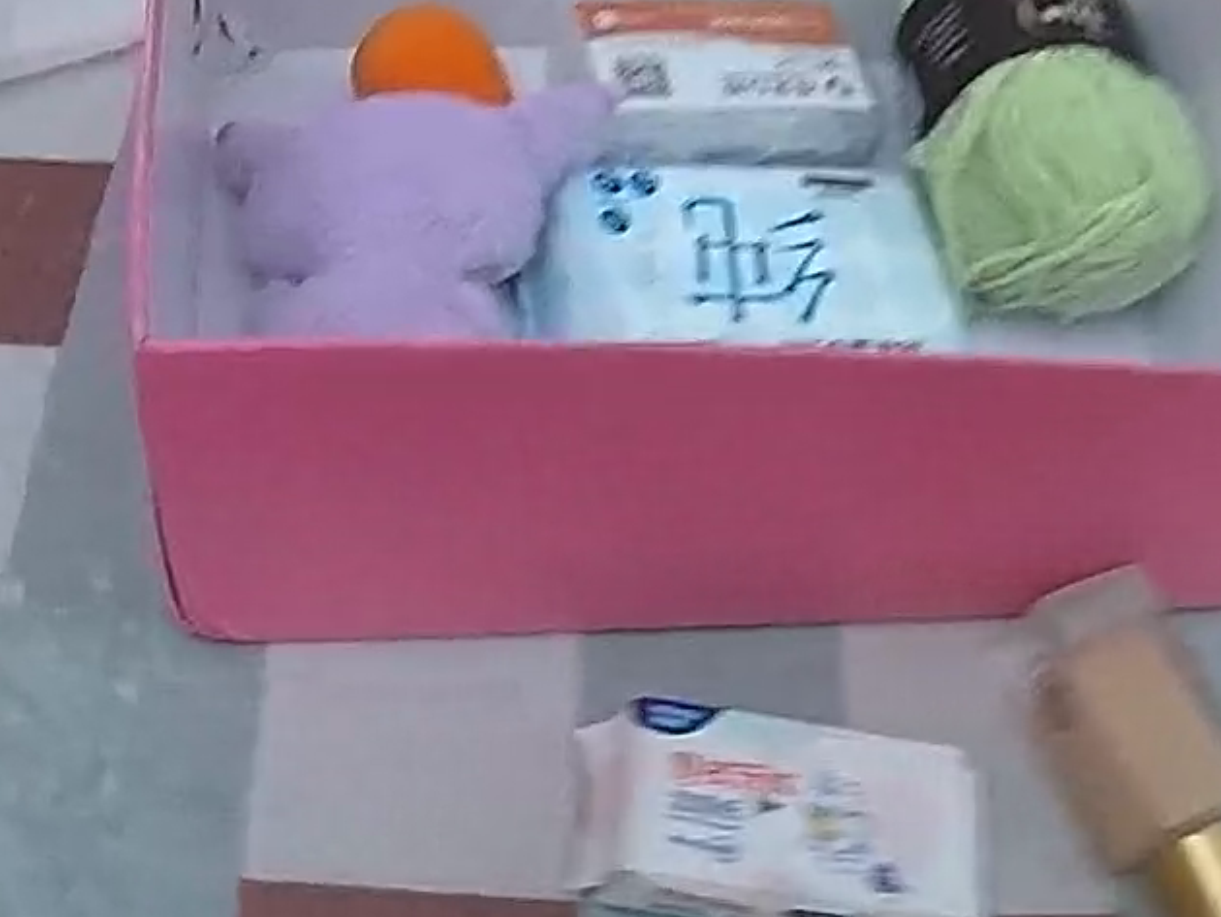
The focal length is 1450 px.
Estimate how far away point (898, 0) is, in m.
0.400
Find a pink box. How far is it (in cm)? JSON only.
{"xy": [704, 487], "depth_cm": 28.0}
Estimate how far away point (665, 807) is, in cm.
29.4
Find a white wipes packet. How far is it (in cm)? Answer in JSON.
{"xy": [772, 844], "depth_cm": 29.4}
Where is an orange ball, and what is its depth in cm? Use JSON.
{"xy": [425, 51], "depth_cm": 36.5}
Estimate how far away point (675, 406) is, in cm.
25.2
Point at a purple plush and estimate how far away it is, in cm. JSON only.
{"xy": [373, 214], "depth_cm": 33.4}
